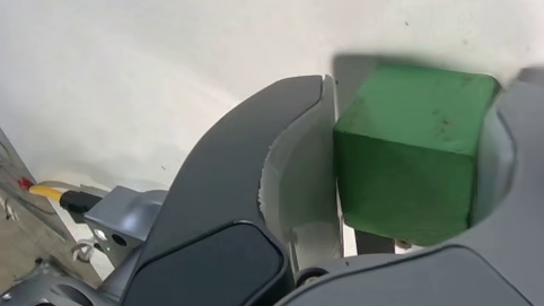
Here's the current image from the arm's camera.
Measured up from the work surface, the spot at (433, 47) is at 0.000 m.
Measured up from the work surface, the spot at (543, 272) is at 0.085 m.
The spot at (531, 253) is 0.082 m above the work surface.
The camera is 0.127 m above the work surface.
